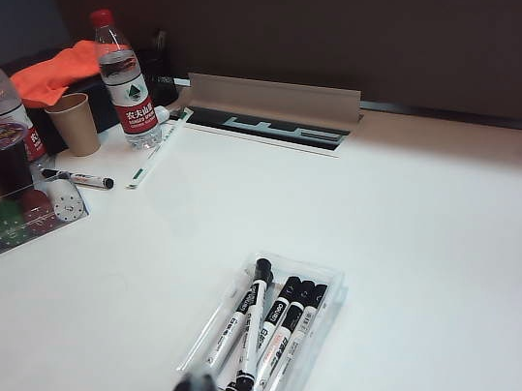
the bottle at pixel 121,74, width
Roughly 5.9 cm.
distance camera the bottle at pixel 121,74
Around 70.3 cm.
